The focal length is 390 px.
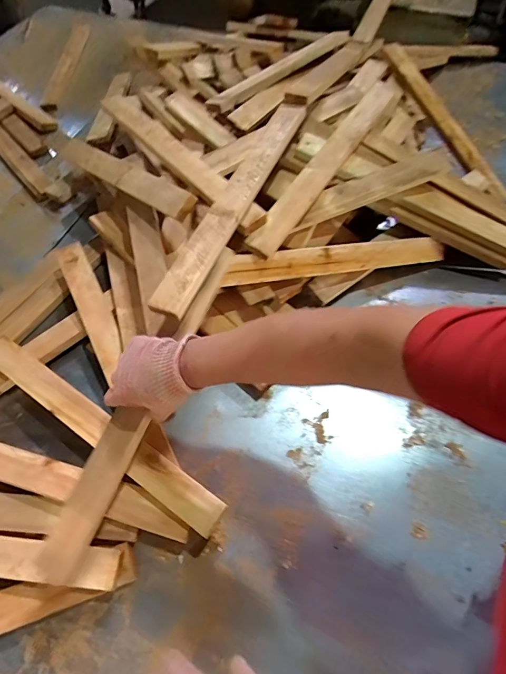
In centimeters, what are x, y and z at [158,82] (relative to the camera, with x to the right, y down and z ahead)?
(-25.5, -68.8, 104.5)

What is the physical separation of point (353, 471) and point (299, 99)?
715 mm

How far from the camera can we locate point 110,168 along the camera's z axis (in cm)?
78.5

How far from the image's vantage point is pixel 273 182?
83.5 cm

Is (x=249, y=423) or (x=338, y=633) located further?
(x=249, y=423)

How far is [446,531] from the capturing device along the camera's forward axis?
22.59 inches

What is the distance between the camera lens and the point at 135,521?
55.4cm

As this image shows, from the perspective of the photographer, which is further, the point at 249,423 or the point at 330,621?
the point at 249,423

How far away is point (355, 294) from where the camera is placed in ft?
2.63

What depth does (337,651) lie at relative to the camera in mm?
511

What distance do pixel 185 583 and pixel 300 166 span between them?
0.78 m

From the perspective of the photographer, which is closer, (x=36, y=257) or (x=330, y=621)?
(x=330, y=621)

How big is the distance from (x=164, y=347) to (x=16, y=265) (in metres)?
0.59

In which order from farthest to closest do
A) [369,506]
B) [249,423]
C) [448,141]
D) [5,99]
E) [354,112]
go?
[5,99]
[448,141]
[354,112]
[249,423]
[369,506]

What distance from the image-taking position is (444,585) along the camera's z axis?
21.33 inches

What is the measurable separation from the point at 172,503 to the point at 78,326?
1.259 ft

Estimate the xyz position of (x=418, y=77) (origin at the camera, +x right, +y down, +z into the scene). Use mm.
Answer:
(443, -695, 1035)

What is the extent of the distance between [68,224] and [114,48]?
94.3 centimetres

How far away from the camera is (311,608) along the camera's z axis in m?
0.53

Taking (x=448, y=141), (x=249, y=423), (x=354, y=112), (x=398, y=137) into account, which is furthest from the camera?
(x=448, y=141)

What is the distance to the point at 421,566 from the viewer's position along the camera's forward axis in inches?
21.81

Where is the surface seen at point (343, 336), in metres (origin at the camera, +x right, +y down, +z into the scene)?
(0.084, 0.000, 0.358)

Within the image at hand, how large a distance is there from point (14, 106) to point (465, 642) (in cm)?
165.0
